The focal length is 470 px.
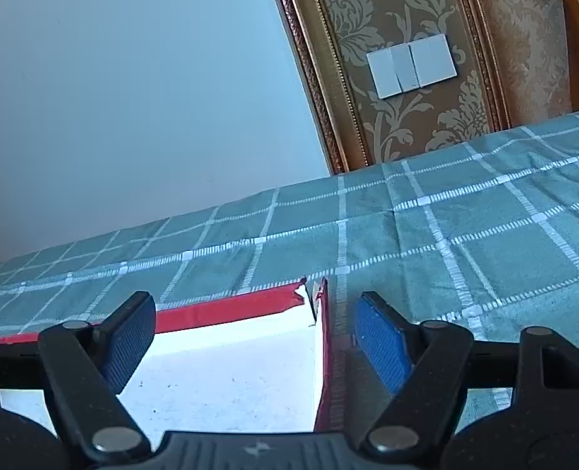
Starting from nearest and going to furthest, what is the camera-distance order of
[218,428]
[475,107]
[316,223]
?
[218,428], [316,223], [475,107]

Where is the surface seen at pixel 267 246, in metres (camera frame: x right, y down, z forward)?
(-0.023, 0.012, 0.498)

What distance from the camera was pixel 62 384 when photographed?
2.68 inches

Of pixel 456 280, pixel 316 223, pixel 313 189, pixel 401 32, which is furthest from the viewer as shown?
pixel 401 32

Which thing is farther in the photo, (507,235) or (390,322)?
(507,235)

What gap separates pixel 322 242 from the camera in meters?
0.47

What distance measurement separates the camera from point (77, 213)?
89.3 centimetres

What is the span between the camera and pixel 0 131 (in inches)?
32.33

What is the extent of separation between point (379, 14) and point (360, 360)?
713mm

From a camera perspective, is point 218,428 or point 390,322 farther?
point 218,428

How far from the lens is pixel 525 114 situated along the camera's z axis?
95.3cm

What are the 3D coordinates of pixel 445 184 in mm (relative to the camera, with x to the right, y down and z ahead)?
(172, -52, 496)

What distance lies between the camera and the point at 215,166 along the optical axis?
0.89 metres

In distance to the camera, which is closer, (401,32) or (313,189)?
(313,189)

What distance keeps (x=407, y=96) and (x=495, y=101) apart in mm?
205

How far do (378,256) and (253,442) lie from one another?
0.35 metres

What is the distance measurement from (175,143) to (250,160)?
14.8 centimetres

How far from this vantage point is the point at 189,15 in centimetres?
79.3

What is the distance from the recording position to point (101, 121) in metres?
0.84

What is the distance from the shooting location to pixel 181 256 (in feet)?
1.74

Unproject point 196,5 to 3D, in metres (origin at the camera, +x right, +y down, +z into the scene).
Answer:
(-0.169, -0.423, 0.788)

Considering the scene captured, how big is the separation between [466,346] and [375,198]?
450mm

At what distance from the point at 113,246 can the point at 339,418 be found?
20.11 inches
